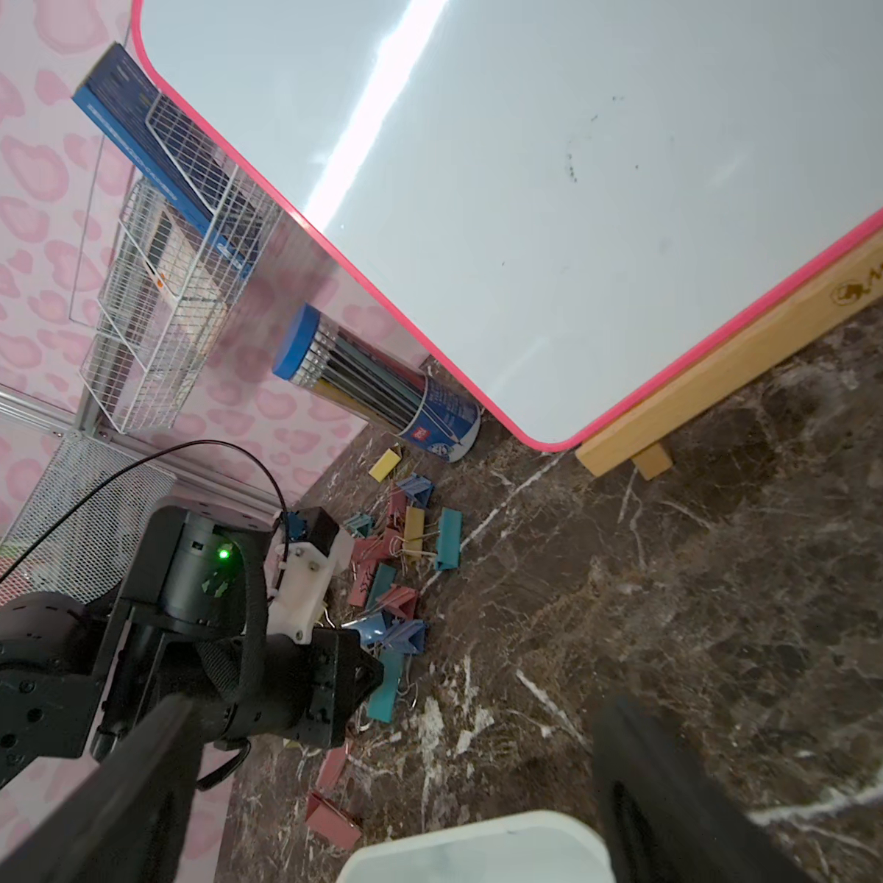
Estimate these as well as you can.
Query: How far must the fingertips go to be at the box located at (472, 848) in centimeters?
Result: I'd put it at 23.1cm.
